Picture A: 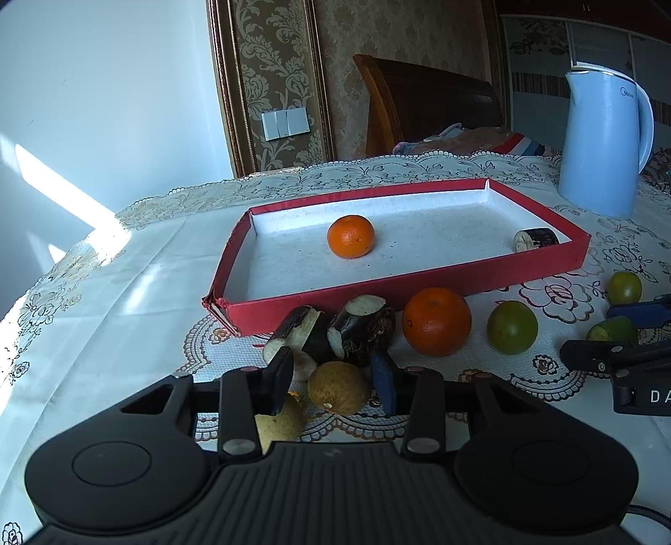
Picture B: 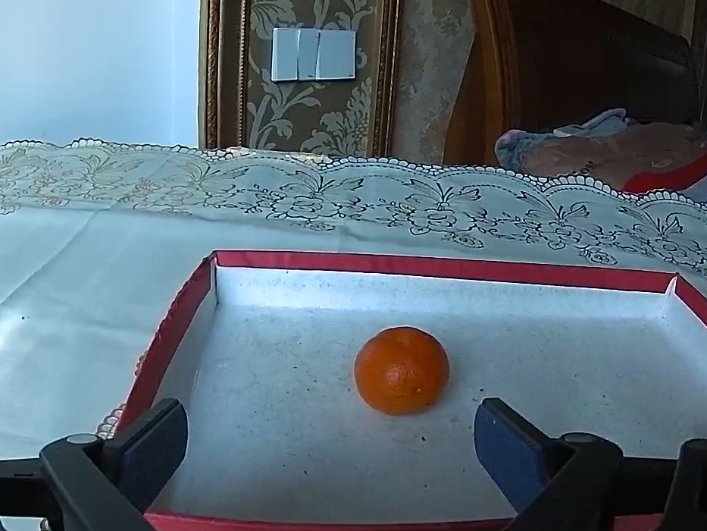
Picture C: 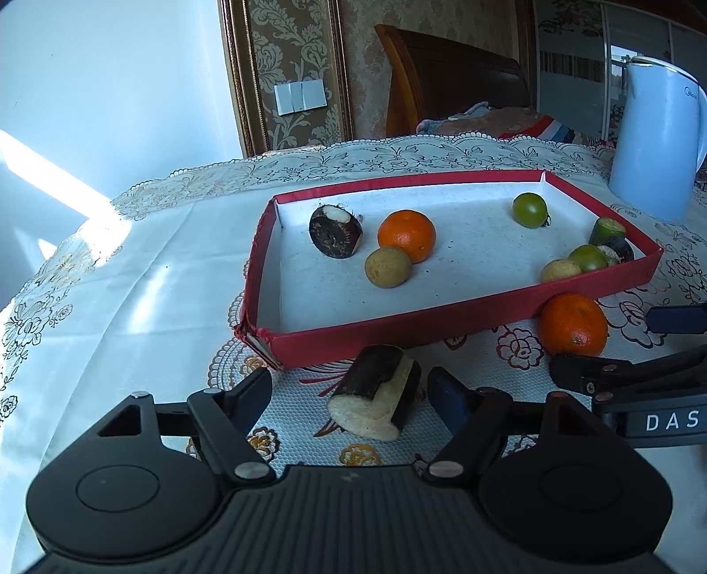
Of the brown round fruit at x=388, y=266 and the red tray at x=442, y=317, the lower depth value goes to the red tray.
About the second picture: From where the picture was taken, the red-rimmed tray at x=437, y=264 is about 34.0 centimetres away.
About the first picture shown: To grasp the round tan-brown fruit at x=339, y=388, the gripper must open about 3.1 centimetres.
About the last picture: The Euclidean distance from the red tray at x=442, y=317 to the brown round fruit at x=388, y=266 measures 6.2 centimetres.
